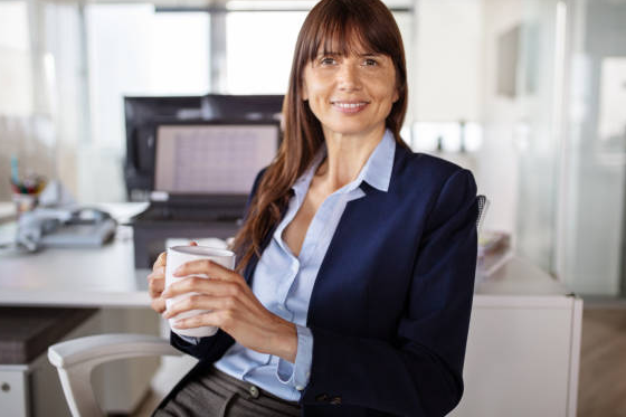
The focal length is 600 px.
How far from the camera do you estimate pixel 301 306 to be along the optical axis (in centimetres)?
114

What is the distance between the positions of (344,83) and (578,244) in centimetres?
355

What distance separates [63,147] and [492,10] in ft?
12.8

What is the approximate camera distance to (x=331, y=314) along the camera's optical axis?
1.08 meters

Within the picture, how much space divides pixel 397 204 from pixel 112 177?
4.74 meters

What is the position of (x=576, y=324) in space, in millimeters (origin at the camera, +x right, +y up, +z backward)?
(647, -286, -1470)

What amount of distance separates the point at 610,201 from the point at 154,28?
3880mm

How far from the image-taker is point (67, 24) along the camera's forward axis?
530cm

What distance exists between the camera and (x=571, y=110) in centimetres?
403

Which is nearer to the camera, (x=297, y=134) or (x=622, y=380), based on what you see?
(x=297, y=134)

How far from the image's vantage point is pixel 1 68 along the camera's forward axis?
354 centimetres

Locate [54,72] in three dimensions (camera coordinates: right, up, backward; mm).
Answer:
(-2216, 1168, -5184)

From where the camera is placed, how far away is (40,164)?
12.0 ft

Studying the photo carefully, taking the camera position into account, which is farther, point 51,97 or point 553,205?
point 51,97

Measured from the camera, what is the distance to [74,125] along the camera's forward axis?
5349mm

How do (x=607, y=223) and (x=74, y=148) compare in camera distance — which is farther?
(x=74, y=148)

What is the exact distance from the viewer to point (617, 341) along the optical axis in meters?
3.46

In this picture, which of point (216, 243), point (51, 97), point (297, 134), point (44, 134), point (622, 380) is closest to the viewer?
point (297, 134)

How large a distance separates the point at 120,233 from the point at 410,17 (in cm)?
344

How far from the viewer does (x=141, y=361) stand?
2.65 metres

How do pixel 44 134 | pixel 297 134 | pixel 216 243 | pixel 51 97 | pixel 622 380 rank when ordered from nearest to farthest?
pixel 297 134 < pixel 216 243 < pixel 622 380 < pixel 44 134 < pixel 51 97

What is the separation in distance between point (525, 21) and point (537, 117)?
73 centimetres

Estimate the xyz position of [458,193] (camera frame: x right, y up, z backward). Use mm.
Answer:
(260, 26, -1070)
